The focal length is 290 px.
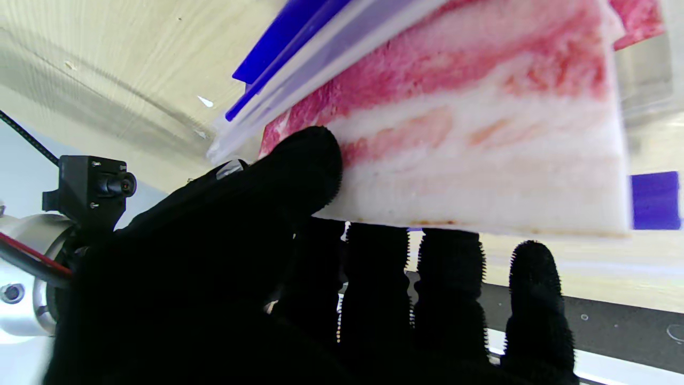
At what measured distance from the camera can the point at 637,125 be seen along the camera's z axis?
134 mm

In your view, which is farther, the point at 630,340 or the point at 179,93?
the point at 630,340

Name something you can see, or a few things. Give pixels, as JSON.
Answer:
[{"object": "bacon slice", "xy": [470, 134]}]

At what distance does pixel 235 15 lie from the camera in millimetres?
157

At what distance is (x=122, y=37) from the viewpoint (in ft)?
0.680

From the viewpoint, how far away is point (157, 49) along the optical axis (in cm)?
20.6

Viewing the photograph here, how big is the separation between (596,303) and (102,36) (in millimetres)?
620

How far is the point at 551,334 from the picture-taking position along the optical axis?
0.099 meters

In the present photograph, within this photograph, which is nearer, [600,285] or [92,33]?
[92,33]

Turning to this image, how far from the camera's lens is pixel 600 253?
27.7 centimetres

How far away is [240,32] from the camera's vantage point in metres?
0.166

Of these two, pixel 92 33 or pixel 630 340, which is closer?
pixel 92 33

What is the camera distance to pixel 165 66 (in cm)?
21.9

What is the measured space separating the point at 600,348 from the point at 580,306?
5.6 cm

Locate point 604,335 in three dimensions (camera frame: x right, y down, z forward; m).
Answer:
(0.338, 0.185, 0.378)

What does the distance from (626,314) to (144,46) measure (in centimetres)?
59.9

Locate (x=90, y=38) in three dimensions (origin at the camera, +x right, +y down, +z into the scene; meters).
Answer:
(-0.199, -0.120, 0.221)

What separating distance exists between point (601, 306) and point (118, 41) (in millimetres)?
610
